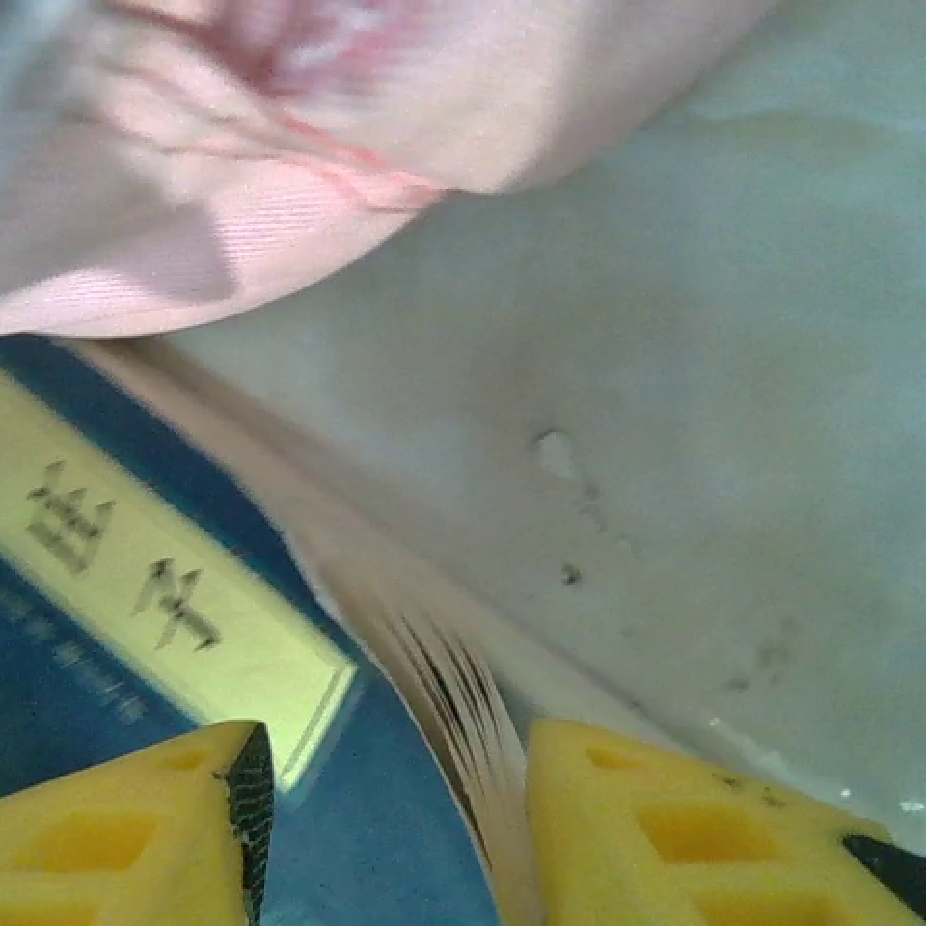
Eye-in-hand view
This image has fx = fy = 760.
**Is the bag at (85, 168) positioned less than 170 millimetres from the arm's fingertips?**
Yep

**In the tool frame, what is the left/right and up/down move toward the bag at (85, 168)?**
Left by 47 millimetres, up by 64 millimetres

